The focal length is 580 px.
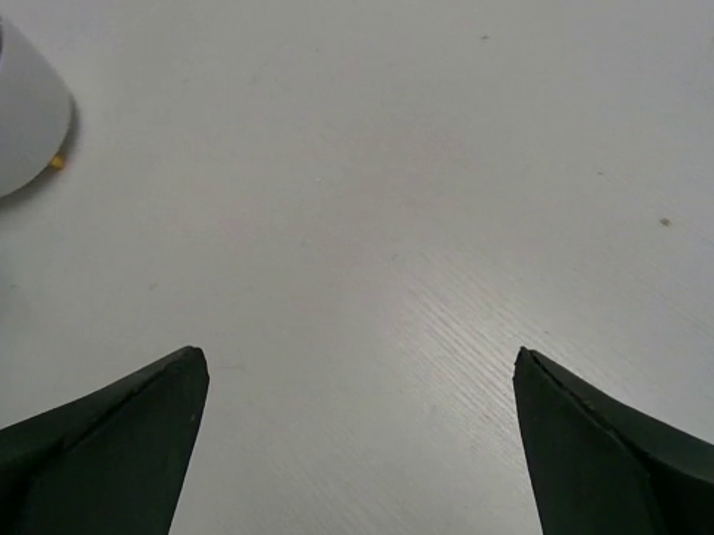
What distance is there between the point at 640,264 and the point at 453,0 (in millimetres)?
275

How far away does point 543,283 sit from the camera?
388 mm

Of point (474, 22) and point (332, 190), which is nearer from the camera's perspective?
point (332, 190)

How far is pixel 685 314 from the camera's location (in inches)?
14.18

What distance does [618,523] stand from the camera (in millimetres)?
83

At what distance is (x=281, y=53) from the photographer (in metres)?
0.512

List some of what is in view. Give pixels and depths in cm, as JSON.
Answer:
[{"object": "white bowl", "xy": [15, 128], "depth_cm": 45.7}]

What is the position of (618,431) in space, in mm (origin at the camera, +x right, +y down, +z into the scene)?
(43, 27, 91)

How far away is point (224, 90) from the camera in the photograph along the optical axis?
0.509 metres

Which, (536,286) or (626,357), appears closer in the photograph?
(626,357)

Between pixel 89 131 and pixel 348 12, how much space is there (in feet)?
0.823

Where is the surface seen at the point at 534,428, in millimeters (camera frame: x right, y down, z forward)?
(41, 37, 130)

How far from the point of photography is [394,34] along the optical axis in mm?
494

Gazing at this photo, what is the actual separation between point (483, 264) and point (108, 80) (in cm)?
38.3

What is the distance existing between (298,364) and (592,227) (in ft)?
0.739

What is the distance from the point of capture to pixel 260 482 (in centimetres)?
37.6

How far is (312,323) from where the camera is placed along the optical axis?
411 mm

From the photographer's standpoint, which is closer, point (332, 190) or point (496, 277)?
point (496, 277)
